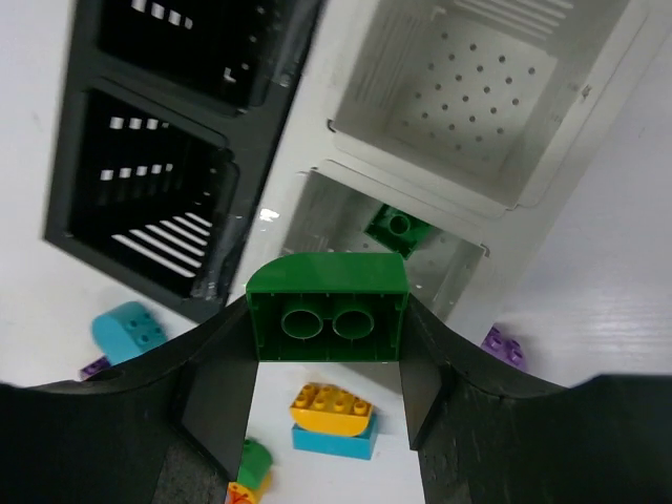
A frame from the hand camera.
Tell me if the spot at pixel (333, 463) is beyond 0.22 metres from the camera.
Yes
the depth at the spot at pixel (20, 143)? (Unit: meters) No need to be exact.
0.36 metres
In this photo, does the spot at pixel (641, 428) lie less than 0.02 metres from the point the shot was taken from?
No
